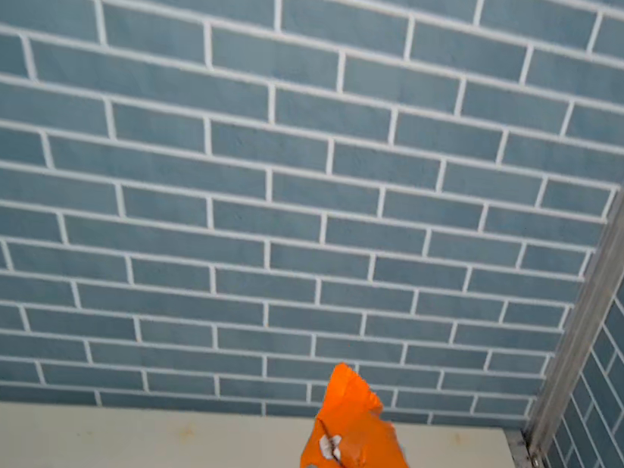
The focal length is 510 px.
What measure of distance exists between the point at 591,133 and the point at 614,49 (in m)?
0.083

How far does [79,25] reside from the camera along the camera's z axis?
0.565 meters

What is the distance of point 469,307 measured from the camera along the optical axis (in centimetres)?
66.1

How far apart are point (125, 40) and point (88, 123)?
0.091 metres

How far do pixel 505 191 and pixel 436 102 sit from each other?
0.130 metres

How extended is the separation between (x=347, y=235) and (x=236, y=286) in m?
0.154

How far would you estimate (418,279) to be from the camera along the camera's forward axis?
649mm

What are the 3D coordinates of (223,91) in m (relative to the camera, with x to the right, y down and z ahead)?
(-0.079, -0.127, 0.575)

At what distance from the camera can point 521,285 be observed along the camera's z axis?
64.3 cm

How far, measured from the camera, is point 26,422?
71.2cm

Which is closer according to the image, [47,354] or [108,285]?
[108,285]

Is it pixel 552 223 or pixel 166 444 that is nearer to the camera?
pixel 552 223

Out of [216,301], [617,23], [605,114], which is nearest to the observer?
[617,23]

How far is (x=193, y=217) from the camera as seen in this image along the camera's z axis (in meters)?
0.639

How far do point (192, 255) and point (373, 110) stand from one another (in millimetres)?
268

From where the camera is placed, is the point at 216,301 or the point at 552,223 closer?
the point at 552,223

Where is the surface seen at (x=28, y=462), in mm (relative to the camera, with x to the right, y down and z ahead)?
(-323, 257, 662)

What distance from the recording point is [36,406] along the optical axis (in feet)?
2.427

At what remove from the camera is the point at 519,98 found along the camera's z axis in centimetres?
54.6

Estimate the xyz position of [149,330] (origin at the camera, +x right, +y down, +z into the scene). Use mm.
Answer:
(-198, 122, 712)

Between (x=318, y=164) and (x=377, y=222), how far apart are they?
92 mm

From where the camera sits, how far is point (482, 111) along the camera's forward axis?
21.90 inches

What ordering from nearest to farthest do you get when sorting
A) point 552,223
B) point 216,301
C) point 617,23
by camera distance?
1. point 617,23
2. point 552,223
3. point 216,301
